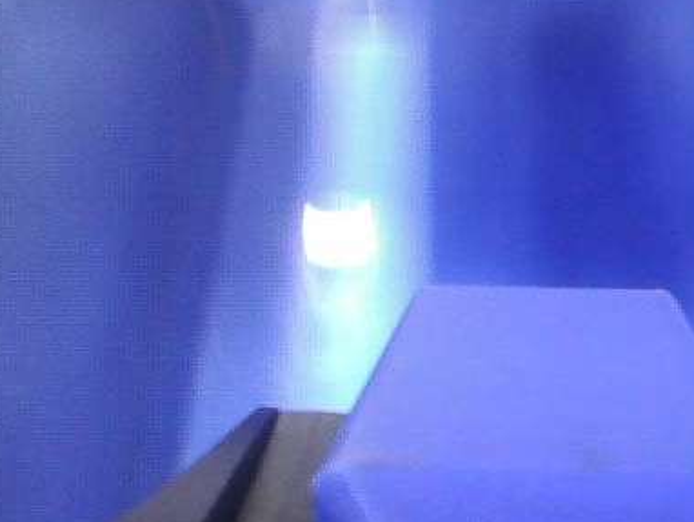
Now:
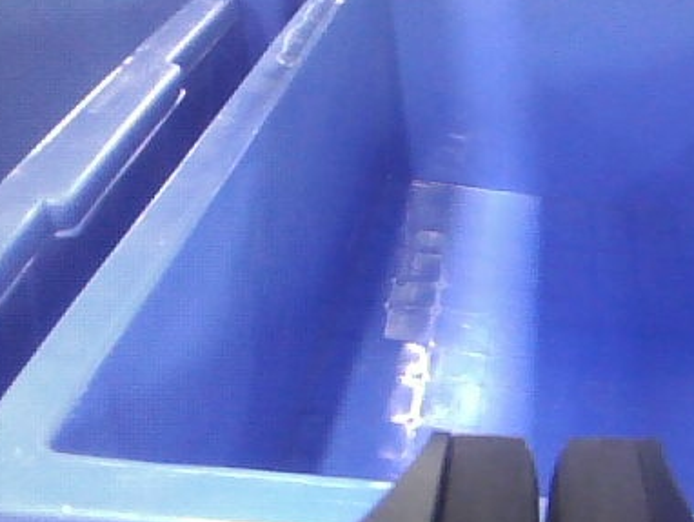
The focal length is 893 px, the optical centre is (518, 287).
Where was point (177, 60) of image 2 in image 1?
out of view
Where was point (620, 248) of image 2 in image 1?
[534, 105]
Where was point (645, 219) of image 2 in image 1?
[565, 52]
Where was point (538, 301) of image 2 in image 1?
[433, 207]
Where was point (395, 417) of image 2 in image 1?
hidden
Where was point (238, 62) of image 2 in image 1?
out of view
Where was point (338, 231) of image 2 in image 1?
[145, 177]
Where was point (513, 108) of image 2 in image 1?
out of view
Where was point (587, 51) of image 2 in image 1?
out of view
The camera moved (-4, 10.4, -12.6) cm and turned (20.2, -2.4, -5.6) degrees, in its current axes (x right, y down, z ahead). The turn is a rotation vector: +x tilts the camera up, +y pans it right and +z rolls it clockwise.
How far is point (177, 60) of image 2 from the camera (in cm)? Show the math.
In image 1: out of view, so can't triangulate
Depth ≈ 40.5 cm
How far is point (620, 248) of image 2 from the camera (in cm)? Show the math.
In image 1: (534, 105)
Lens distortion: small
Corrected for the turn = (534, 105) rotated by (-20.2, 2.4, 5.6) degrees = (574, 427)
Disparity in y = 427 - 248 = 179 px
Pixels from centre = 427 - 287 = 140 px
Depth = (focal length · move down - pixels from centre · move ahead) / disparity = (893 · 10.4 - 140 · (-12.6)) / 179 = (9287.2 - (-1764)) / 179 = 11051.2 / 179 = 61.7 cm
